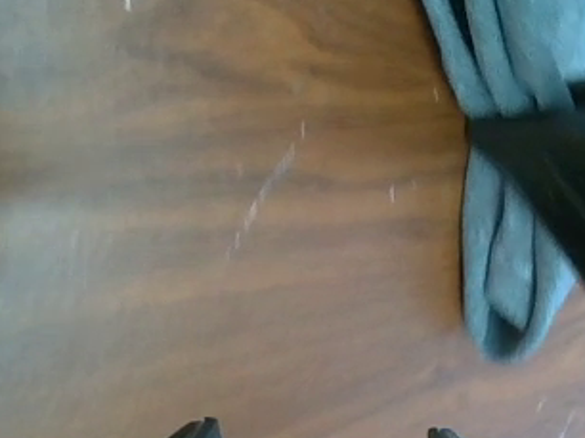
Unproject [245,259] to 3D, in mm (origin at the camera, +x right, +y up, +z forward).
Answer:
(-14, -12, 226)

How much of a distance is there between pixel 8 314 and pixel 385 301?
145mm

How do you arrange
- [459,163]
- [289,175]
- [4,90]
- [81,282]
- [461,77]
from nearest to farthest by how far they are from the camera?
[4,90] → [81,282] → [289,175] → [461,77] → [459,163]

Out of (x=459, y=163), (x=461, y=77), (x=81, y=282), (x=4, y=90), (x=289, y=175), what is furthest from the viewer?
(x=459, y=163)

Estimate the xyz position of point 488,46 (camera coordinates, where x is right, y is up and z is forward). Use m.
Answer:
(0.062, 0.054, 0.239)

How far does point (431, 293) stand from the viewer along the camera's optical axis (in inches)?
11.91

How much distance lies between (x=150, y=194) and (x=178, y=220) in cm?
1.2

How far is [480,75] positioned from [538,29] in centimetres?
2.4

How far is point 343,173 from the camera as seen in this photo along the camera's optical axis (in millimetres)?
244

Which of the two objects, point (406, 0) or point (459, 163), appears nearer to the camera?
point (406, 0)

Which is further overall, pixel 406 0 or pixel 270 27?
pixel 406 0

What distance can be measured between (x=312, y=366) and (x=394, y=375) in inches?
2.14

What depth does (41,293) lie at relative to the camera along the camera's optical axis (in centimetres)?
18.4

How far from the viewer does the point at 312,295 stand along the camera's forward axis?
9.90 inches

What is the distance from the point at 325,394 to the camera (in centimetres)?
27.4

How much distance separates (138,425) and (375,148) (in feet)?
0.38

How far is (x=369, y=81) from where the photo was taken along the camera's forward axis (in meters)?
0.24

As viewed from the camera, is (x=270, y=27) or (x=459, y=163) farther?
(x=459, y=163)

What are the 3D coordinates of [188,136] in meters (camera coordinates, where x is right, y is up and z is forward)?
(-0.026, 0.021, 0.200)

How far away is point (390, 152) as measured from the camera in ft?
0.84

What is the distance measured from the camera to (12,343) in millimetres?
183

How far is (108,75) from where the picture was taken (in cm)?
18.0
